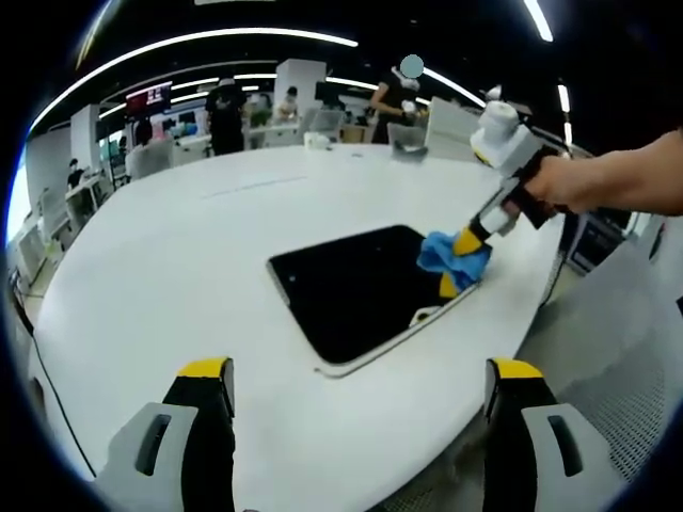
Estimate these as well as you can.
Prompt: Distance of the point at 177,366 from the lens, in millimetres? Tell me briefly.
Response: Approximately 134 millimeters.

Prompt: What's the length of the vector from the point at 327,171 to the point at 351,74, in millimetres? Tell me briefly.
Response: It comes to 5625 millimeters.

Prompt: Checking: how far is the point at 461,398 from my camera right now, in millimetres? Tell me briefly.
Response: It's roughly 144 millimeters from the lens.

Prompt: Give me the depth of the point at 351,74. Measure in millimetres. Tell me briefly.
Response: I'd estimate 4203 millimeters.

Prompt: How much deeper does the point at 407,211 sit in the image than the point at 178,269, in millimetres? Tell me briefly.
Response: Just about 201 millimeters.

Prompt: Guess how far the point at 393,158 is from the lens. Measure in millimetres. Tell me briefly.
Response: The camera is 956 millimeters from the point at 393,158.

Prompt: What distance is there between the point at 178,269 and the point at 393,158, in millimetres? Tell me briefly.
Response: Around 963 millimeters.

